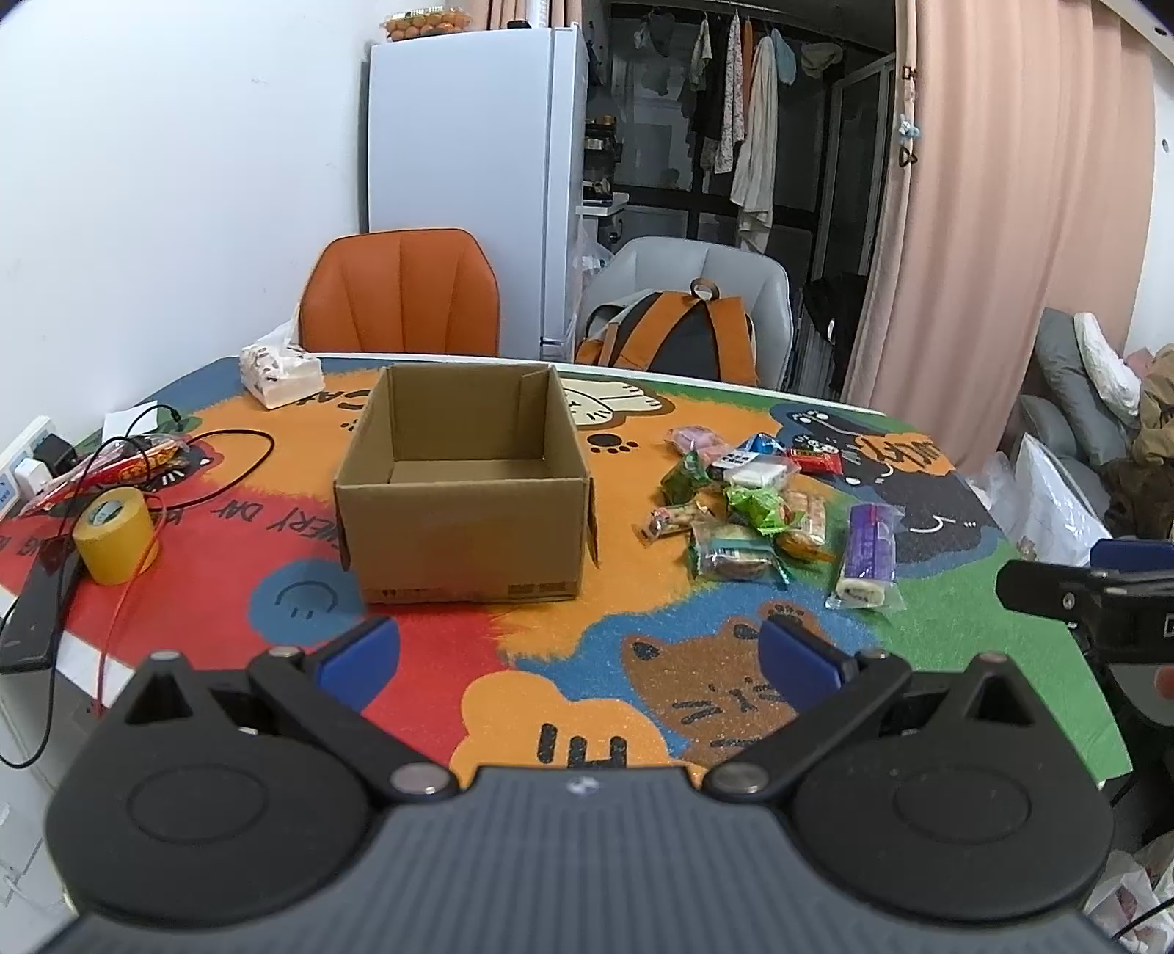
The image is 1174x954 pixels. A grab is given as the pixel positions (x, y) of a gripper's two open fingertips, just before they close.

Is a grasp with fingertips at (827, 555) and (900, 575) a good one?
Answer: Yes

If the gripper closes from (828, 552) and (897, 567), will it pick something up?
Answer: Yes

